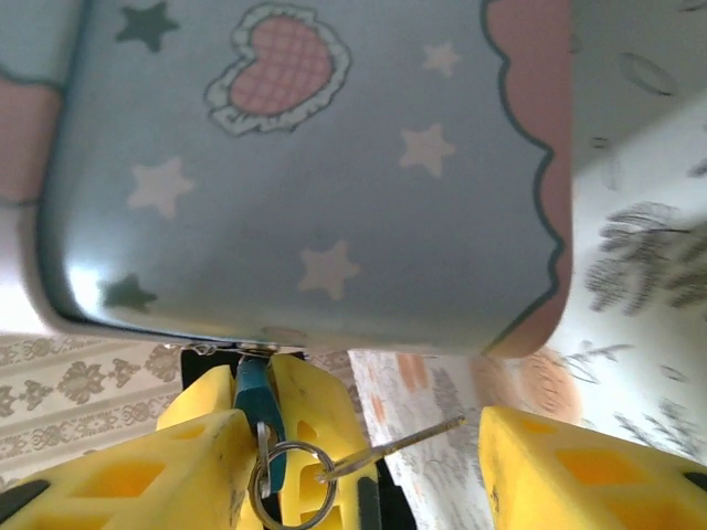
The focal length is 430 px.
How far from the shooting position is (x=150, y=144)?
50 millimetres

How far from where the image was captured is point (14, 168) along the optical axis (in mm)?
49

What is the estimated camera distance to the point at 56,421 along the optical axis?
68.2 cm

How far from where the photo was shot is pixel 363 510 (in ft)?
0.367

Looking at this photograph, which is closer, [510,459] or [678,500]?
[678,500]

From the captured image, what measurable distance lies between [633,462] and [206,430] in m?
0.073

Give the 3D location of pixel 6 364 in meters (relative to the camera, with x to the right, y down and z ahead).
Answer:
(-0.568, 0.163, 0.691)

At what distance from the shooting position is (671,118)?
0.247 feet

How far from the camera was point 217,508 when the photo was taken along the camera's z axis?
7.9 centimetres

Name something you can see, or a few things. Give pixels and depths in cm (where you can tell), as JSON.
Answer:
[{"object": "thin key", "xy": [403, 443]}, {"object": "teal padlock", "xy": [253, 389], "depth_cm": 9.7}, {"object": "split key ring", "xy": [293, 497]}]

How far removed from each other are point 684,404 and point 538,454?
41mm

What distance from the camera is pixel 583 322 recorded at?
111 mm

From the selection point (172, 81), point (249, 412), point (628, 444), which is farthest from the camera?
point (249, 412)

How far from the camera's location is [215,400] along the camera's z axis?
0.102 meters

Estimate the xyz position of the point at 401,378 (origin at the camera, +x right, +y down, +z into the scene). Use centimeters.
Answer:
(3.5, 8.9, 33.9)

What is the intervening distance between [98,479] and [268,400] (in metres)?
0.036

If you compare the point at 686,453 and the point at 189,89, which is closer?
the point at 189,89

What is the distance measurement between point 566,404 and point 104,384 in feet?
2.501
